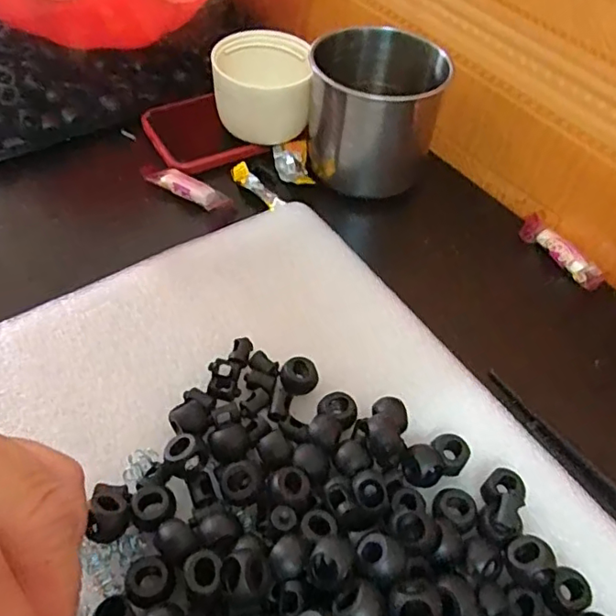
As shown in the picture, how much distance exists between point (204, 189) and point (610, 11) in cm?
23.8

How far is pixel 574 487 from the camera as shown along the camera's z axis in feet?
0.825

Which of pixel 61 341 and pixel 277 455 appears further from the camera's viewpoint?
pixel 61 341

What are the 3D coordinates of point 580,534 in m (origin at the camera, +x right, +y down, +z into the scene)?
(0.115, 0.096, 0.239)

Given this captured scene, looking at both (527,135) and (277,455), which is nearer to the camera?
(277,455)

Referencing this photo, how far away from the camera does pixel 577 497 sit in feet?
0.814

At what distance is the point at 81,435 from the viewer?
0.810ft

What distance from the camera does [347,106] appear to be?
12.90 inches

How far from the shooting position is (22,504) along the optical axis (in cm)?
11.5

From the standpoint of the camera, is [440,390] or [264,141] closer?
[440,390]

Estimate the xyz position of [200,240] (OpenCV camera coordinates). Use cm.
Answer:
(-6.2, -3.9, 32.4)

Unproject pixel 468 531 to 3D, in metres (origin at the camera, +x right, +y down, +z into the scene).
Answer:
(0.065, 0.090, 0.227)

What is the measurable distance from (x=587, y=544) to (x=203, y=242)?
0.787ft

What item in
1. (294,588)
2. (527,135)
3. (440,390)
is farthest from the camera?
(527,135)

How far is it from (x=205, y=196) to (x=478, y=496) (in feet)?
0.758

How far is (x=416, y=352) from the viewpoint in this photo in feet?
0.937

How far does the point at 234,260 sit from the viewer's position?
1.051 feet

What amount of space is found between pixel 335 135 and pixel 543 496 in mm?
231

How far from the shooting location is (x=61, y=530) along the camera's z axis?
121mm

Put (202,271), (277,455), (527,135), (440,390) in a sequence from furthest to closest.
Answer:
(527,135)
(202,271)
(440,390)
(277,455)

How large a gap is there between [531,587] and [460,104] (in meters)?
0.296

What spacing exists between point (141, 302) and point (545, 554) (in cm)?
21.7

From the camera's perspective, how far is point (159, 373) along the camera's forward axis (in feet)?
0.893
